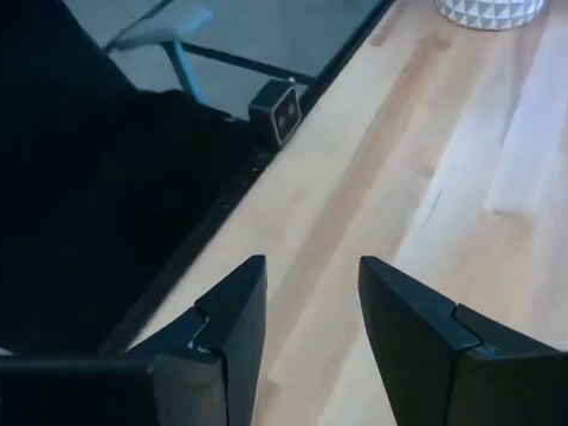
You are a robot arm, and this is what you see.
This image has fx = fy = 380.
<question>From the camera's point of view, which is nearer: the spot at (x=144, y=141) or the spot at (x=166, y=276)?</question>
<answer>the spot at (x=166, y=276)</answer>
<question>How much distance separates the camera from the spot at (x=518, y=95), in inches?</question>
<answer>about 15.5 inches</answer>
<question>delta depth the spot at (x=150, y=233) vs the spot at (x=234, y=400), in inches?</question>
<answer>about 18.5 inches</answer>
<question>What distance is there between the spot at (x=445, y=357) and the spot at (x=166, y=276), in inches?</question>
<answer>about 10.8 inches</answer>
